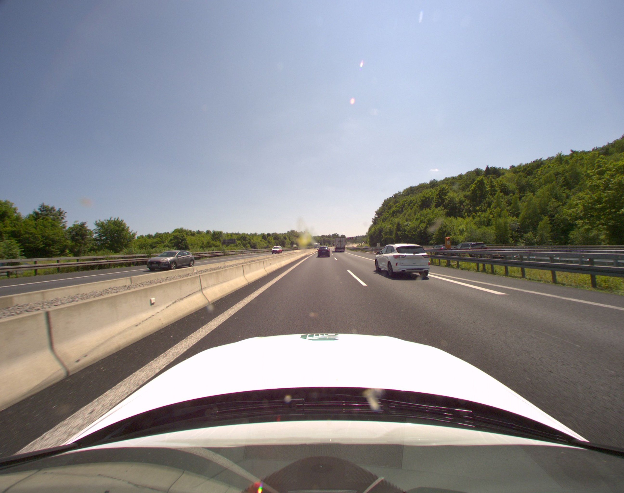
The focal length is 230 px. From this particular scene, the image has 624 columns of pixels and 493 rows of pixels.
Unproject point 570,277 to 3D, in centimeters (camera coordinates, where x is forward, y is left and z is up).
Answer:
(969, -1054, -135)

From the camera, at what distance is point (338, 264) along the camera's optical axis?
64.9ft

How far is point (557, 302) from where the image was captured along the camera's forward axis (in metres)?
5.99

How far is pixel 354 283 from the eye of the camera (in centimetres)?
969

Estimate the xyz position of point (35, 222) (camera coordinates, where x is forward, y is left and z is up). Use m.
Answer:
(36.87, 44.28, 3.58)

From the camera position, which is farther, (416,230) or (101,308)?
(416,230)

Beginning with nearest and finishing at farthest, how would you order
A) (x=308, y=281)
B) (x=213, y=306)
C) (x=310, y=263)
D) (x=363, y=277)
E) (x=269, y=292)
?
(x=213, y=306) → (x=269, y=292) → (x=308, y=281) → (x=363, y=277) → (x=310, y=263)

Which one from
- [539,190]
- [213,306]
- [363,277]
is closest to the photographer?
[213,306]

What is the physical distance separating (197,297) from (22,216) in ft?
155

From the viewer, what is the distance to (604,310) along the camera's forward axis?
5.27 meters

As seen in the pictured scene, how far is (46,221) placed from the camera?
3633cm

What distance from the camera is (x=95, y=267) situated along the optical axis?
19.8 meters

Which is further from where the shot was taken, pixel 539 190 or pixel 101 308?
pixel 539 190

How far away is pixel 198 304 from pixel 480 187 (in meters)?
85.9

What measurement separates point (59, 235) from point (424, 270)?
51.9m

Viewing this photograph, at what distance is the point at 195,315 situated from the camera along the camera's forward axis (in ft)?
17.4

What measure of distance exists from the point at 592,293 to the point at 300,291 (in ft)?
29.5

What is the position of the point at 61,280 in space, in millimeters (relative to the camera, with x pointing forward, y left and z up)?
(13179, 14371, -1943)

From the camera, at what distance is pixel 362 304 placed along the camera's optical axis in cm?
605

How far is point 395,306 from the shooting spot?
5.93 metres

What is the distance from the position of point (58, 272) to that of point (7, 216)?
28.6 m

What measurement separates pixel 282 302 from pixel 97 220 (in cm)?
5702
